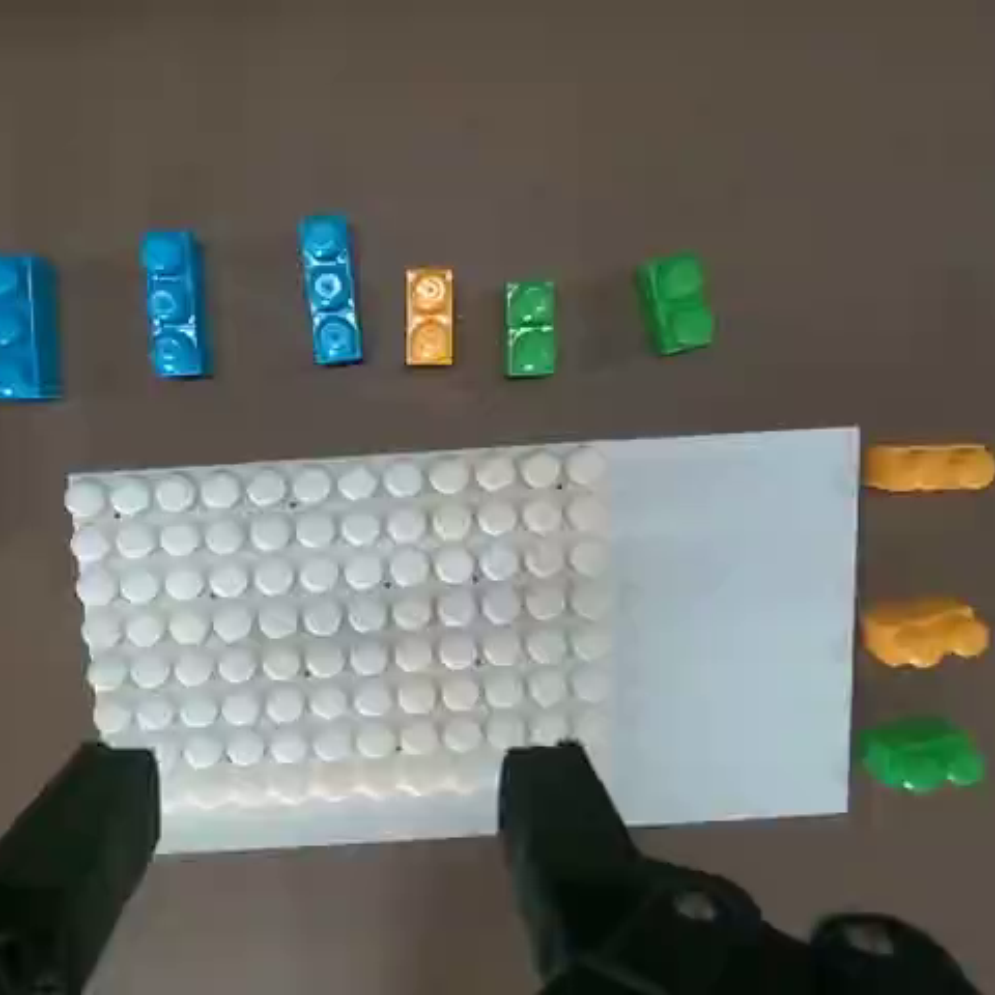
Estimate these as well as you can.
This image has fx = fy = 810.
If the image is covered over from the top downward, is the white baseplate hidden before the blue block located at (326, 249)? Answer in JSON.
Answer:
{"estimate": "no"}
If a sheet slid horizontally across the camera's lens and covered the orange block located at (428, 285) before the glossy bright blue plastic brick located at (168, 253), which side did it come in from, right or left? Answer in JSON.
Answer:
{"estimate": "right"}
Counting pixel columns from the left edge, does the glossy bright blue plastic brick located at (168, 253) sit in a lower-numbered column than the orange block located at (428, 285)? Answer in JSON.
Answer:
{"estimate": "yes"}
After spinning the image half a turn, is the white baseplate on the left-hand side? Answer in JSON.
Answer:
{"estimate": "no"}
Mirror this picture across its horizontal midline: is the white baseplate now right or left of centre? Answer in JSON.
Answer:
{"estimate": "left"}
